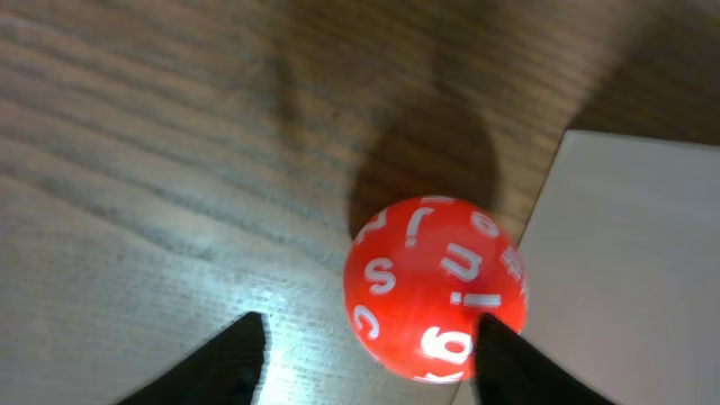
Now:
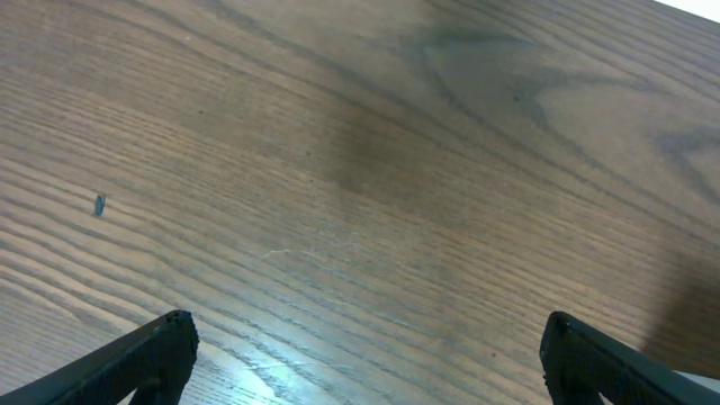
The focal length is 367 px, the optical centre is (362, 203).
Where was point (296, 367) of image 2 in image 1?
out of view
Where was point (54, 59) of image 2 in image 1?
out of view
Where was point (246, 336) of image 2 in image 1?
out of view
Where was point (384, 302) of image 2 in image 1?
[120, 23]
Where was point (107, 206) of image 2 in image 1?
out of view
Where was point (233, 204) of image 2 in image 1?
out of view
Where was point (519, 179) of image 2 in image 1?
out of view
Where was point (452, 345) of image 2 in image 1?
[263, 102]
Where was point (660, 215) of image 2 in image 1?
out of view
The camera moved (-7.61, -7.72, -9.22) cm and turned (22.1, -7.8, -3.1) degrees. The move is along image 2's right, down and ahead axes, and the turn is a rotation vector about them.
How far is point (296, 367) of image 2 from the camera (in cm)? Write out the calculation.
Same point in image 1: out of view, so can't triangulate
Depth ≈ 23.5 cm
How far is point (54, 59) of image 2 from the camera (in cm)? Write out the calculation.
Same point in image 1: out of view, so can't triangulate
Depth ≈ 25.4 cm
